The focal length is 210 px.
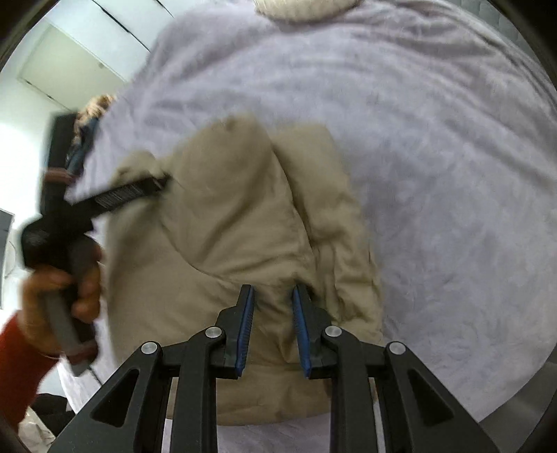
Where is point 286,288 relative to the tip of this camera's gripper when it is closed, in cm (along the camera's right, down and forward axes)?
(0.7, -0.5, 0.0)

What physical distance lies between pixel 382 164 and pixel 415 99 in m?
0.15

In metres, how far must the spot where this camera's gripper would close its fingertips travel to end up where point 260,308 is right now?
0.01

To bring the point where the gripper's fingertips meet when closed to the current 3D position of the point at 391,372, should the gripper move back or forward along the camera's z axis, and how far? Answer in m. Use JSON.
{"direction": "back", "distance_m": 0.074}

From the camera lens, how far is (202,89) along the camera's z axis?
1.330 ft

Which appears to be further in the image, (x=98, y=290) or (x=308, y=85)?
(x=308, y=85)

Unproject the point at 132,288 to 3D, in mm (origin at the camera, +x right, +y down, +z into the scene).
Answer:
(-122, 43, 154)

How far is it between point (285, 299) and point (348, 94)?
12.42 inches

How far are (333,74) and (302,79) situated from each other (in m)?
0.06

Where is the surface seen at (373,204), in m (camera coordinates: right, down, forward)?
(0.107, -0.036, 0.211)

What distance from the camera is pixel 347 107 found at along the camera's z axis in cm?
25.9

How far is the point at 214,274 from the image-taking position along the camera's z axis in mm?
144

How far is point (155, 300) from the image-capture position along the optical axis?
0.479ft

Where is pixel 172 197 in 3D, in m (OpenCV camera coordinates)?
(-0.087, -0.035, 0.169)

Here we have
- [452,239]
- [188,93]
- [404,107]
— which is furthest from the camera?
[188,93]

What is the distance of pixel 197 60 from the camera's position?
44.3cm

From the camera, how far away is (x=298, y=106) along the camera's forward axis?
28.8 cm

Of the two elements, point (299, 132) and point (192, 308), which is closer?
point (192, 308)

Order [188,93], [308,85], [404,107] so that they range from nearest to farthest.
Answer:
[404,107] → [308,85] → [188,93]

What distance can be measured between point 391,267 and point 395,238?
30 millimetres

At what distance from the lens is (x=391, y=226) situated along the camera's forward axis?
19.7 centimetres

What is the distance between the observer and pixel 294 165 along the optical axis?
0.524 feet

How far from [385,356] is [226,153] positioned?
15.8 centimetres

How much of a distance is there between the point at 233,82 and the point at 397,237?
1.486 feet

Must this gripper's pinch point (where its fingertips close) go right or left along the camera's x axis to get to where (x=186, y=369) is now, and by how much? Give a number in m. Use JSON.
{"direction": "left", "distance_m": 0.030}

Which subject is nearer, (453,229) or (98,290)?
(98,290)

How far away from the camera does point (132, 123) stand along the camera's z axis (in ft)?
1.73
